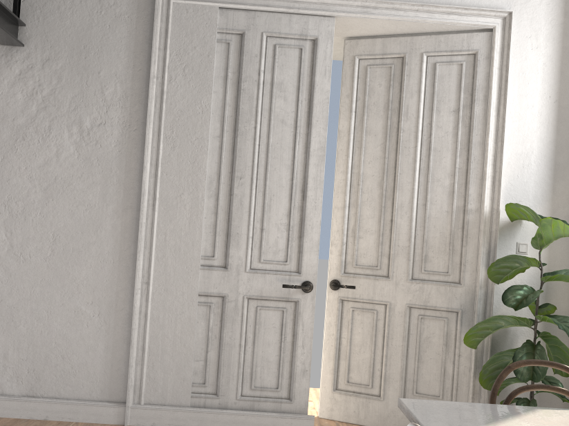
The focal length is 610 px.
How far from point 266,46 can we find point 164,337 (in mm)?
2072

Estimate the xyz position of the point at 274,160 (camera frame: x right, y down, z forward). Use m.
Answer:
(-0.07, -0.35, 4.15)

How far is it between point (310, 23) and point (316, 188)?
3.64 ft

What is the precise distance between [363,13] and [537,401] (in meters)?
2.86

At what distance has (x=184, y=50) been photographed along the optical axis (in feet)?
13.5

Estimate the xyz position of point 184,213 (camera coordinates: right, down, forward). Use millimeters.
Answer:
(-663, 5, 4071)

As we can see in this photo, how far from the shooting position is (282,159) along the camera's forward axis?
416 centimetres

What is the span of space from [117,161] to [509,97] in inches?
105

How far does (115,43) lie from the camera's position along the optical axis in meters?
4.10

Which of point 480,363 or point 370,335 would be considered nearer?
point 480,363

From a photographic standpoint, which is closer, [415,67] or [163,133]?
[163,133]

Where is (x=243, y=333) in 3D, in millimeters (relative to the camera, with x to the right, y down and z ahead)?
(-274, 811, 4079)

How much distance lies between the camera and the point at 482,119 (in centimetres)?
420

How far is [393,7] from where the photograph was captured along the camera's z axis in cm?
416

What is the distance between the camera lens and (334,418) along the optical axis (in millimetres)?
4424

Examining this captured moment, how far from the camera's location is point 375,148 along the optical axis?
14.7 ft

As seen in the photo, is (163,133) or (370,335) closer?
(163,133)

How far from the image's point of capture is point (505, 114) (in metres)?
4.14

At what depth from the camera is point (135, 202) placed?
4064 millimetres

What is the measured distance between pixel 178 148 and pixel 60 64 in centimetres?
96

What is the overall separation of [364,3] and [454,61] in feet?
2.47
